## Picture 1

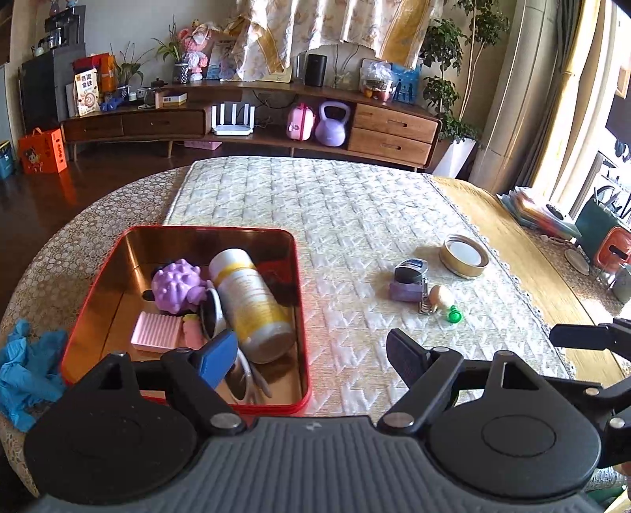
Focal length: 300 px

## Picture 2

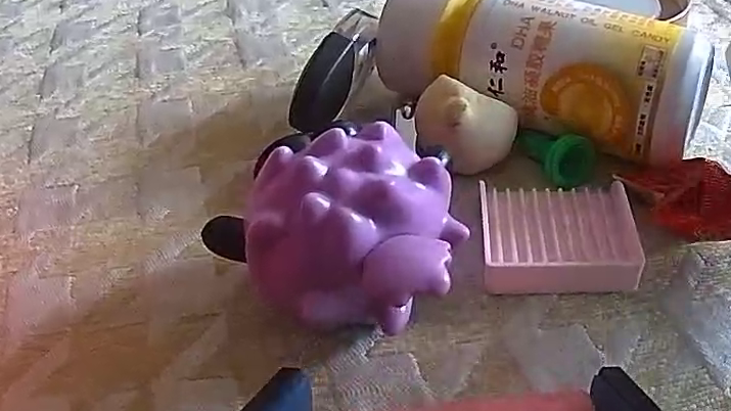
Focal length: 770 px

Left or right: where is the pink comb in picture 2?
Right.
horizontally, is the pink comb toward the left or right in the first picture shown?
Left.
